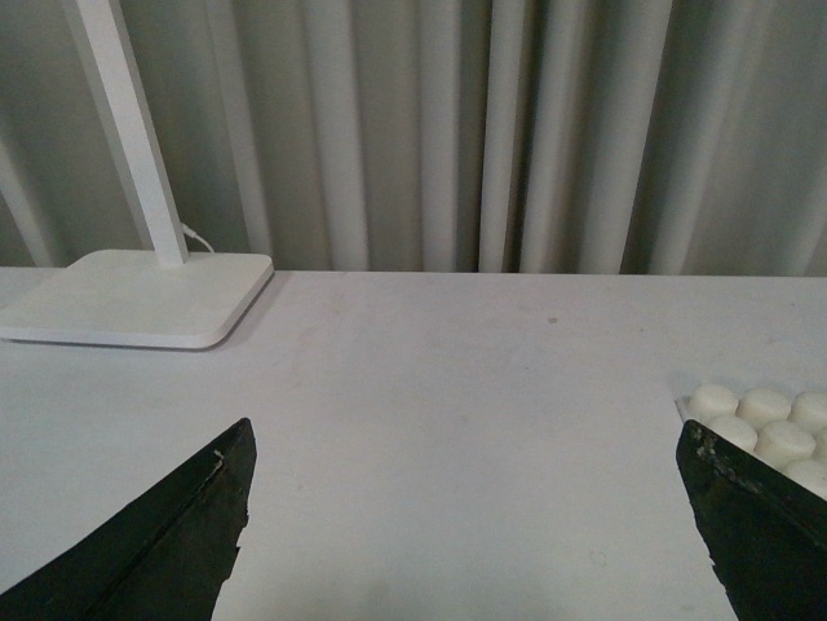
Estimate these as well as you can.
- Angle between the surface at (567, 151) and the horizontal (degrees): 89
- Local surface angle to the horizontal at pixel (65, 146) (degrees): 90
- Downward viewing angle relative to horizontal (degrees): 31
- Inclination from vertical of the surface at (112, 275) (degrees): 90
